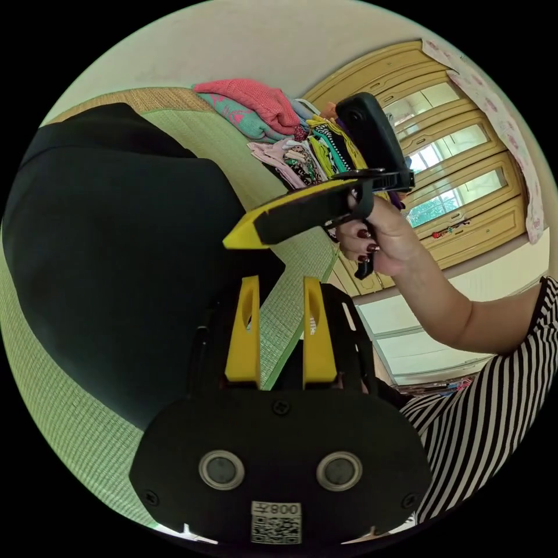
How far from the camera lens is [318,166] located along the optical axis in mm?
461

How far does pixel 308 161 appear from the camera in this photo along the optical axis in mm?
456
